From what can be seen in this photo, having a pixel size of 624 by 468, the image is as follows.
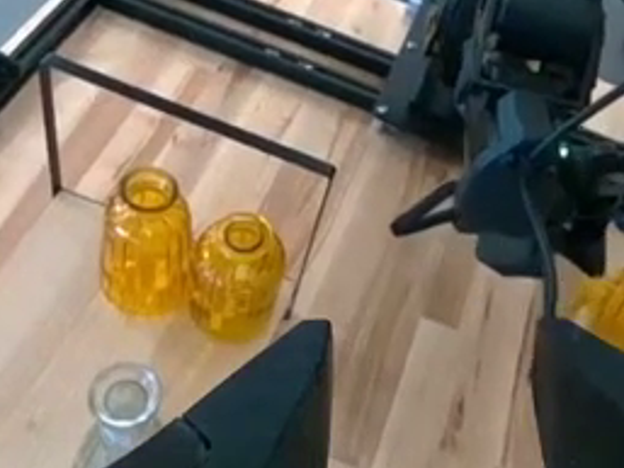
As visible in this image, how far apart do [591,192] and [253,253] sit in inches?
9.86

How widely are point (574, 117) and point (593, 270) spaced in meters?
0.18

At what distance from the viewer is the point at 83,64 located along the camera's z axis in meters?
0.76

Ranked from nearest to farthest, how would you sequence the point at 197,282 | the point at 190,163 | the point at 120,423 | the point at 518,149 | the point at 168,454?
the point at 168,454 → the point at 120,423 → the point at 518,149 → the point at 197,282 → the point at 190,163

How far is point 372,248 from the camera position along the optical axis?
0.69 metres

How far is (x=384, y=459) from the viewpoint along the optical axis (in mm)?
581

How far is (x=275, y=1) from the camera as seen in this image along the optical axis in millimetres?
852

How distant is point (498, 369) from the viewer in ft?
2.10

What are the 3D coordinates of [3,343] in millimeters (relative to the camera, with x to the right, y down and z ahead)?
(-206, 73, 546)

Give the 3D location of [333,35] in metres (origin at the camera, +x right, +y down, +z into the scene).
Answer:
(0.024, -0.208, 0.817)

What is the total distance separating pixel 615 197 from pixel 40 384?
0.41 meters

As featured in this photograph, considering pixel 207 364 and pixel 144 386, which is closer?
pixel 144 386

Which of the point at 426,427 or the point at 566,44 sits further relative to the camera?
the point at 426,427

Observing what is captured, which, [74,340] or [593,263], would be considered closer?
[74,340]

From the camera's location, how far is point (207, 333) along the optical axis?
0.57 metres

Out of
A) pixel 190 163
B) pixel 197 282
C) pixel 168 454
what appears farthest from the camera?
pixel 190 163

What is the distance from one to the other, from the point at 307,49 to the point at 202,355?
0.38 meters

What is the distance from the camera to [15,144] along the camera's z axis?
0.69 meters

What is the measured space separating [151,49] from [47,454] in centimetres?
42.6

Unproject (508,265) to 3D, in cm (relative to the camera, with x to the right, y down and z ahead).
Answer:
(13.5, 2.1, 53.0)

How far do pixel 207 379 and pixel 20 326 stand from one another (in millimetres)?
133

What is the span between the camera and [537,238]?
47.4 cm

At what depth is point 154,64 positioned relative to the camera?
77.5 cm
